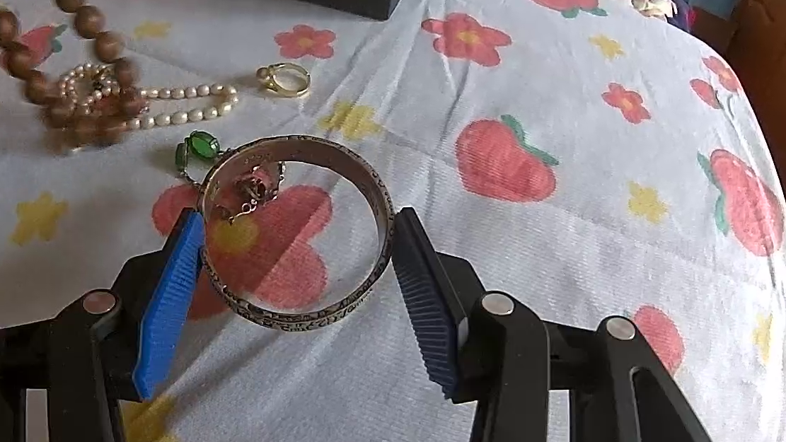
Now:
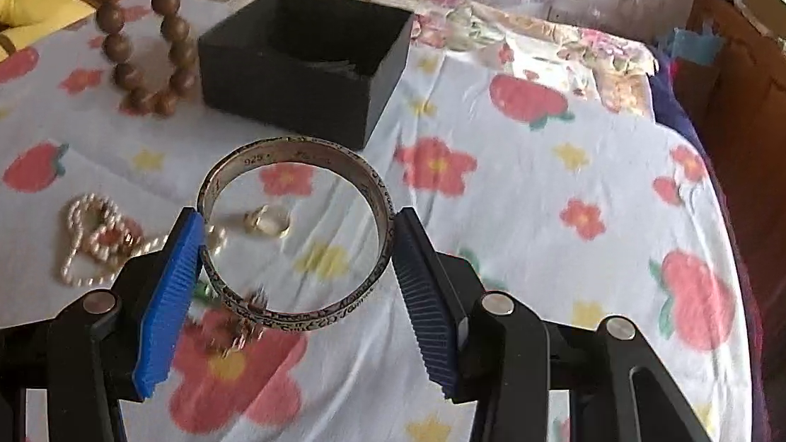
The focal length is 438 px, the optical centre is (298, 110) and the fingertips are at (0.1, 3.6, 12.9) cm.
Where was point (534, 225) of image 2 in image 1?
[579, 103]
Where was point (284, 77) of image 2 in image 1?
out of view
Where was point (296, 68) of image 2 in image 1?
out of view
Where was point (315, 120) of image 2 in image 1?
out of view
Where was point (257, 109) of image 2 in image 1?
out of view
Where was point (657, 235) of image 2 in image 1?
[701, 131]
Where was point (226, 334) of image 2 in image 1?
[234, 197]
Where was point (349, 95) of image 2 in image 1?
out of view
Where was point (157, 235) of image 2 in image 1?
[157, 93]
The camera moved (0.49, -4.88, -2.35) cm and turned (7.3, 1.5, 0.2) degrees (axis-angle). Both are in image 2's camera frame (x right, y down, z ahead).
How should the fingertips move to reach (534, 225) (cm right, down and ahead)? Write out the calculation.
In image 1: (579, 103)
Lens distortion: too large to triangulate
Depth by eye ≈ 23.0 cm
Right of the camera ≈ 14.3 cm
Down from the camera ≈ 7.0 cm
From the fingertips = (right, down, depth) - fingertips = (14.3, 7.0, 23.0) - (0.1, 3.6, 12.9) = (14.2, 3.4, 10.1) cm
Between the fingers? no
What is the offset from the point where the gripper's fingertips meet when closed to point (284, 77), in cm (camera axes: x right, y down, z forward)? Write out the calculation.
In image 1: out of view, so can't triangulate
Depth by eye ≈ 28.1 cm
Right of the camera = (x - centre x) * depth / focal length = (284 - 298) * 28.1 / 438 = -0.9 cm
Down from the camera = (y - centre y) * depth / focal length = (77 - 110) * 28.1 / 438 = -2.1 cm
From the fingertips = (right, down, depth) - fingertips = (-0.9, -2.1, 28.1) - (0.1, 3.6, 12.9) = (-1.0, -5.7, 15.2) cm
Between the fingers? no
